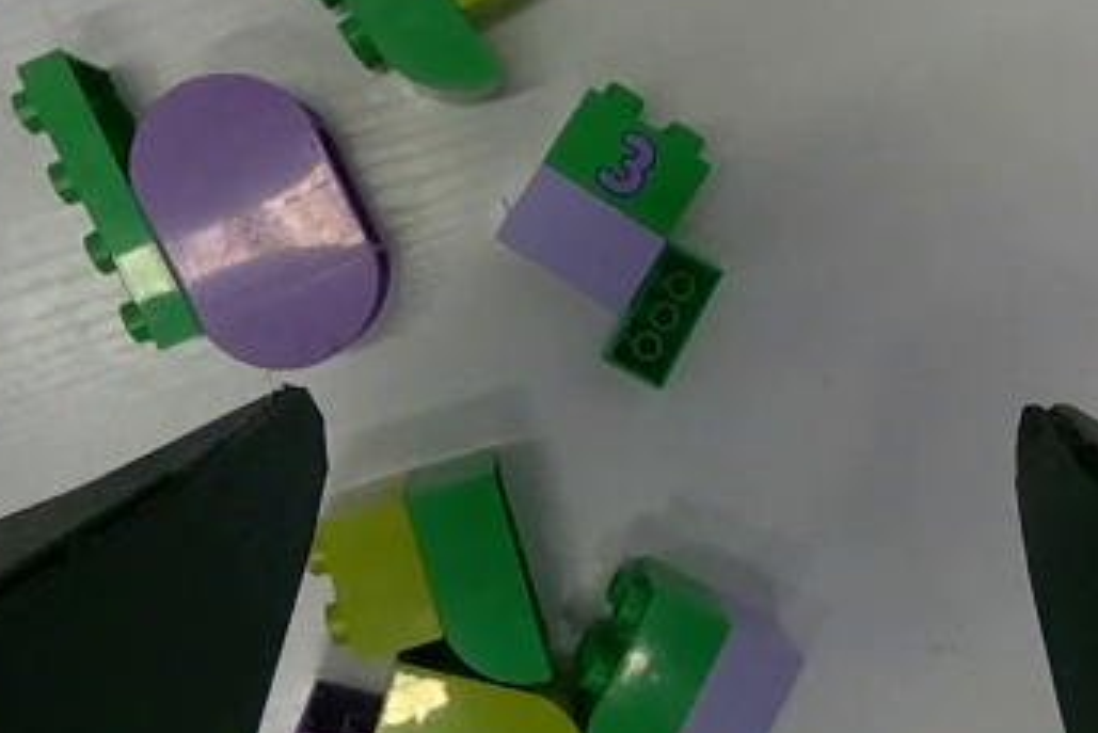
Relative to the rounded purple brick at column 248, row 200, is steering to the left a move toward or away from it?
toward
If you wanted to hide one of these under the other, which would go underneath, the rounded purple brick at column 248, row 200 or the green brick at column 638, row 168?
the green brick
Would denying that the dark green lego at column 68, row 104 is to the left of the rounded purple brick at column 248, row 200 be a mistake?
yes
If a short strip of tape had to go all the way around its width, which is it less likely to reach around, the green brick at column 638, row 168 or the rounded purple brick at column 248, row 200?
the rounded purple brick
Which way should the dark green lego at column 68, row 104 slide to get closer to the centre of the photo, right or left?
right
